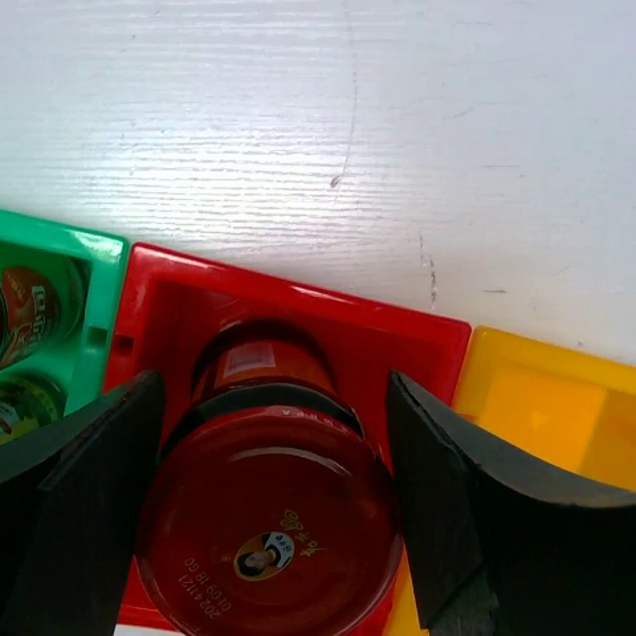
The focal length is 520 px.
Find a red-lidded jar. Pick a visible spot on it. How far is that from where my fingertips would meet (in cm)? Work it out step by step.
Where the fingertips would meet: at (275, 383), depth: about 14.9 cm
Red-lidded jar: at (272, 529), depth: about 11.5 cm
Ahead = object depth - fingertip depth = 11.5 - 14.9 = -3.4 cm
Right of the fingertips: about 0.1 cm
Down from the fingertips: about 2.9 cm
Distance = sqrt(ahead^2 + right^2 + down^2) = sqrt((-3.4)^2 + 0.1^2 + 2.9^2) = 4.5 cm
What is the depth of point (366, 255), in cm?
25.4
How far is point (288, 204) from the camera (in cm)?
24.8
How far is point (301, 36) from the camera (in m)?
0.238
